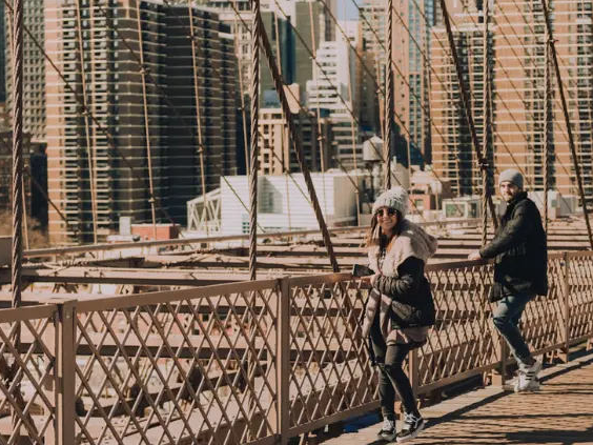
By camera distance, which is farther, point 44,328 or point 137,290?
point 137,290

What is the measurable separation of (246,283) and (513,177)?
2321 mm

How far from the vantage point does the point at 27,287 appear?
14411mm

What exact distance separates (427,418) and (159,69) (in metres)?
72.8

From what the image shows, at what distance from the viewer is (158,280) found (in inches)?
501

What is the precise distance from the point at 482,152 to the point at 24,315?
540 centimetres

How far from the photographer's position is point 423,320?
5.81 metres

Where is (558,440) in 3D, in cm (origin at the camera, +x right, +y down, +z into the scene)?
(118, 98, 619)

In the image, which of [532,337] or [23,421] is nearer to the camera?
[23,421]

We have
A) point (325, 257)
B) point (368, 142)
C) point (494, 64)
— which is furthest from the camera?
point (494, 64)

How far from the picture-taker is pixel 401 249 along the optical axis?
5.73 meters

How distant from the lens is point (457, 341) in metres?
7.63

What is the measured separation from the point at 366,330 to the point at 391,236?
0.45 metres

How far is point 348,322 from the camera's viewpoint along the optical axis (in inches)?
252

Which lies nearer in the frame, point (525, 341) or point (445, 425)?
point (445, 425)

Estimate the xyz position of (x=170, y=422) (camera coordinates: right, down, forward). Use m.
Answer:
(-0.48, 0.77, 5.32)

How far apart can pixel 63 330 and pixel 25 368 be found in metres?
0.22

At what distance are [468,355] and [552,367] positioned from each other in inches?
60.4

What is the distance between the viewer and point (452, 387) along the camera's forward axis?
1342cm

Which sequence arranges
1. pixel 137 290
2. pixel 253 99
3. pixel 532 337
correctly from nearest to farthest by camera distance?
pixel 253 99, pixel 532 337, pixel 137 290

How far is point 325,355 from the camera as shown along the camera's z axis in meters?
6.17

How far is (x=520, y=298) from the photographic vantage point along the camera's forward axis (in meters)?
7.37

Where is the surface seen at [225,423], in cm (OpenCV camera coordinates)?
(-28, 80, 548)
